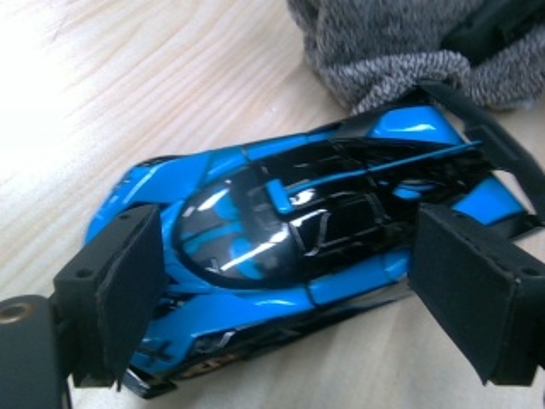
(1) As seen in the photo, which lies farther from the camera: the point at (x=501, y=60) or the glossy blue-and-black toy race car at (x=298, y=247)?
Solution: point at (x=501, y=60)
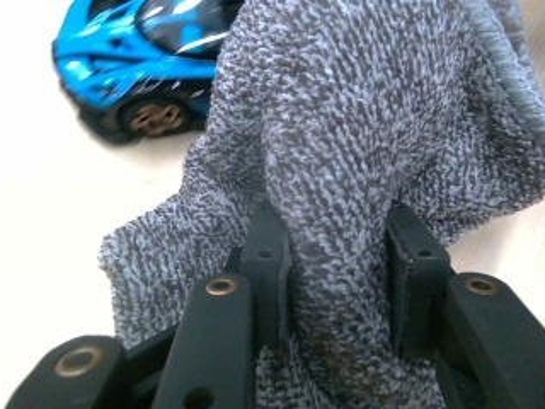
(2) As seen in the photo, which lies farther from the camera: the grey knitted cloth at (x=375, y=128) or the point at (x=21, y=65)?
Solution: point at (x=21, y=65)
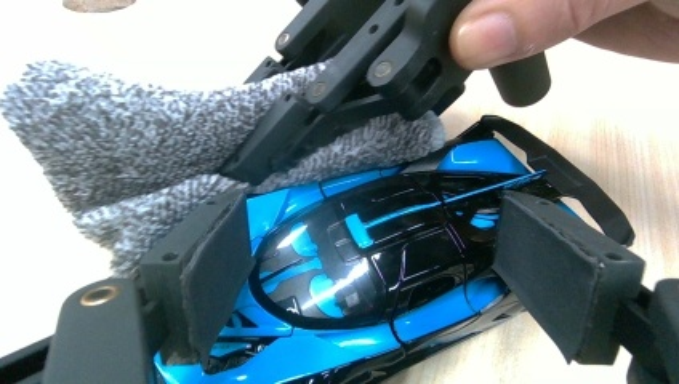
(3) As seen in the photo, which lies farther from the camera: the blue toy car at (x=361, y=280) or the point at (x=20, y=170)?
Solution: point at (x=20, y=170)
